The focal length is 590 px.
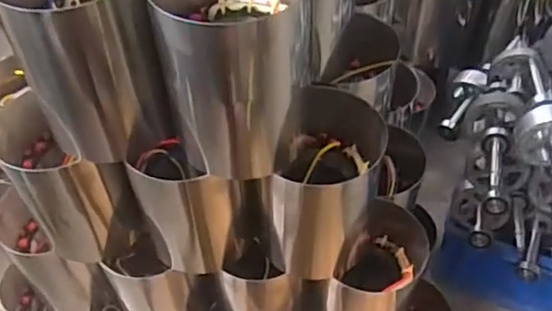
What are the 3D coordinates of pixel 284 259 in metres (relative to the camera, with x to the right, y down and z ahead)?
(0.009, 0.111, 0.625)

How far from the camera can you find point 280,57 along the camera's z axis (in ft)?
1.45

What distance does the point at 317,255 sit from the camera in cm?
62.3

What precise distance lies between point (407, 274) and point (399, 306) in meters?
0.04

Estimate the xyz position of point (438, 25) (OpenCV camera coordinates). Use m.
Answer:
(0.275, -0.221, 1.023)

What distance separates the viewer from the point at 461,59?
1.06m

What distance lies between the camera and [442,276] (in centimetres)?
97.9

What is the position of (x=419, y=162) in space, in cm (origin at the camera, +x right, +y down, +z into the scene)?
(17.4, 0.9, 72.7)

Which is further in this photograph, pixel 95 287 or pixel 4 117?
pixel 95 287

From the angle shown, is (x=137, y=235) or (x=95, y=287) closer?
(x=137, y=235)

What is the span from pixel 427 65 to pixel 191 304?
624mm

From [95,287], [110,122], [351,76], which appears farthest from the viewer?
[95,287]

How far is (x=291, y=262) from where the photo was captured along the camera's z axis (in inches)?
25.06

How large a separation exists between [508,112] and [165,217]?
0.45 m

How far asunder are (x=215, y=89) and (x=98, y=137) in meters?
0.14

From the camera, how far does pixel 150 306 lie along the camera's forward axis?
711mm

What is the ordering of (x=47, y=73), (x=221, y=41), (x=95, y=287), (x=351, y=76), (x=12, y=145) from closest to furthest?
(x=221, y=41) → (x=47, y=73) → (x=12, y=145) → (x=351, y=76) → (x=95, y=287)

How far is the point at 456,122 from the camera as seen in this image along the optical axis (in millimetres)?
869

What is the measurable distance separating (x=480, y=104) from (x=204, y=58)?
0.46 m

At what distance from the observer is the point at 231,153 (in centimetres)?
51.3

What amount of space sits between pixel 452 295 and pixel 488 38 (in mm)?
439

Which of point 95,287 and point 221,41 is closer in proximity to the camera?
point 221,41

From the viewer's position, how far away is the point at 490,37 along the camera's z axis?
1.03 m
